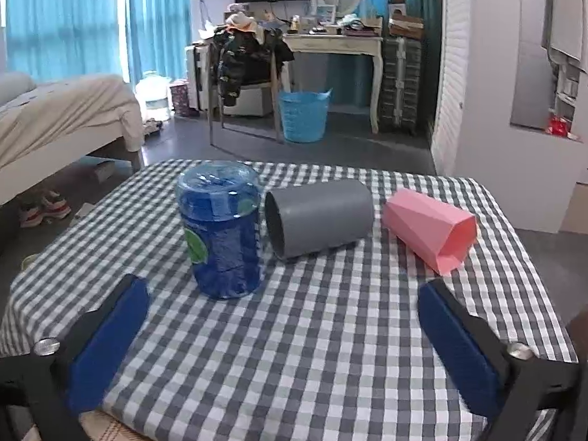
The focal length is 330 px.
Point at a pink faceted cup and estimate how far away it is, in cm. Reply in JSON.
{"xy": [430, 228], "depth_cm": 29.3}
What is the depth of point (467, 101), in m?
1.053
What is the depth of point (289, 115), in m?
2.140
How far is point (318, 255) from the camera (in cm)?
33.8
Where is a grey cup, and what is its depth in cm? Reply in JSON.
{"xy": [321, 215], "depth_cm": 31.1}
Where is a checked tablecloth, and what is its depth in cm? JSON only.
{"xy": [284, 359], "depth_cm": 22.3}
